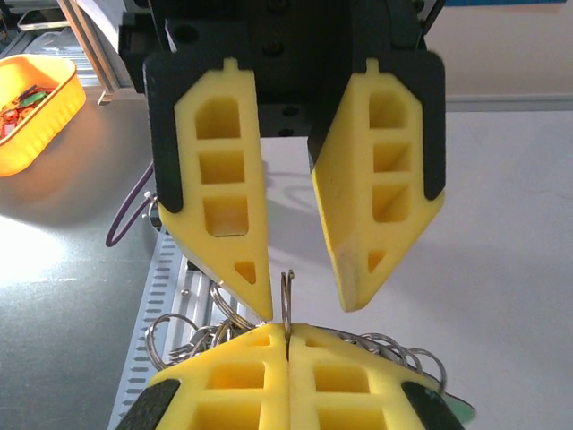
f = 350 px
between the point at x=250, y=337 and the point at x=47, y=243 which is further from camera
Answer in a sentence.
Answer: That's the point at x=47, y=243.
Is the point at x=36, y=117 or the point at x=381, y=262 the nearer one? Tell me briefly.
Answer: The point at x=381, y=262.
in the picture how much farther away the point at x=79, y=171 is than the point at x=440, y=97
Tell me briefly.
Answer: Around 17.9 in deeper.
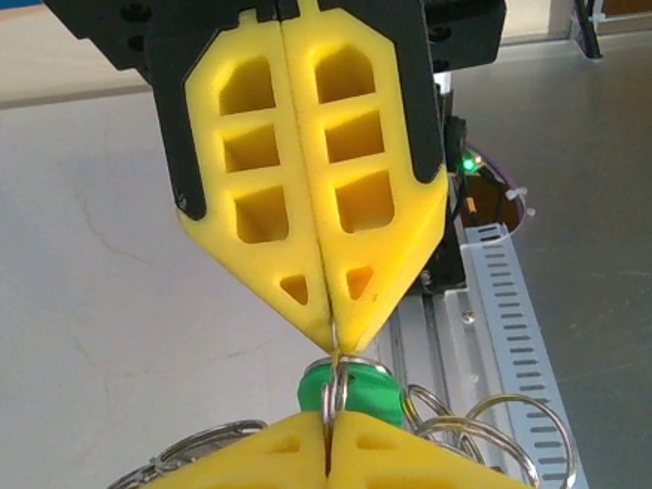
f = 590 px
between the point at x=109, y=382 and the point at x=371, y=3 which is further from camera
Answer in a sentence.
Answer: That's the point at x=109, y=382.
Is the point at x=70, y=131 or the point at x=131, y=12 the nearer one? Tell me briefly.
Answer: The point at x=131, y=12.
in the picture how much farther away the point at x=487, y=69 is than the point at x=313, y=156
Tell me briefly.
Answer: Around 24.4 in deeper.
